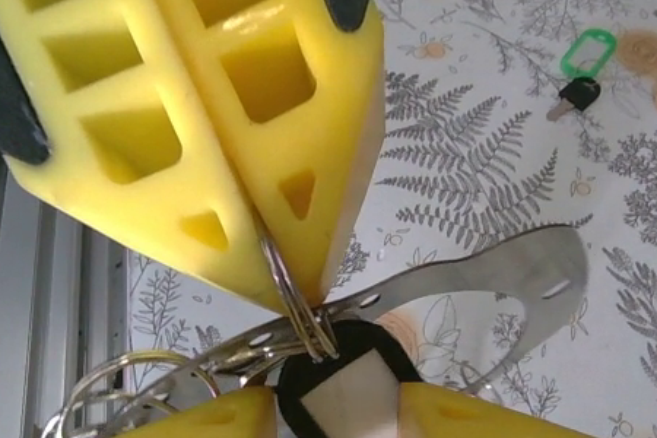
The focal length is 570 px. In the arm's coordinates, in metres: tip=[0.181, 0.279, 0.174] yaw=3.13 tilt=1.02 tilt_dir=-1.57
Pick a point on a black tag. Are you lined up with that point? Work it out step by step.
Black tag: pixel (336, 403)
Spot straight below the gripper: (337, 412)
Offset right in the picture ≈ 0.000 m
Offset up in the picture ≈ 0.001 m
Picture right, in the arm's axes = (cos(yaw), sin(yaw)) = (cos(3.13), sin(3.13)) = (-1.000, 0.012)
Picture up, in the arm's axes = (-sin(yaw), cos(yaw)) = (-0.012, -1.000)
Move = offset right * picture right + offset up * picture up = 0.000 * (-1.000, 0.012) + 0.001 * (-0.012, -1.000) = (0.000, -0.001) m
New position = tip + move = (0.181, 0.279) + (0.000, -0.001) = (0.181, 0.278) m
Distance to move = sqrt(0.000^2 + (-0.001)^2) = 0.001 m
Lined up (within 0.02 m)? 0.001 < 0.02, so yes
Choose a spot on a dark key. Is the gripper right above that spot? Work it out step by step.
Dark key: pixel (583, 89)
Spot straight below the gripper: (337, 412)
Offset right in the picture ≈ 0.146 m
Offset up in the picture ≈ 0.212 m
Picture right, in the arm's axes = (cos(yaw), sin(yaw)) = (cos(3.13), sin(3.13)) = (-1.000, 0.012)
Picture up, in the arm's axes = (-sin(yaw), cos(yaw)) = (-0.012, -1.000)
Move = offset right * picture right + offset up * picture up = 0.146 * (-1.000, 0.012) + 0.212 * (-0.012, -1.000) = (-0.149, -0.210) m
New position = tip + move = (0.181, 0.279) + (-0.149, -0.210) = (0.032, 0.069) m
Distance to move = sqrt((-0.149)^2 + (-0.210)^2) = 0.257 m
Lined up (within 0.02 m)? 0.257 >= 0.02, so no
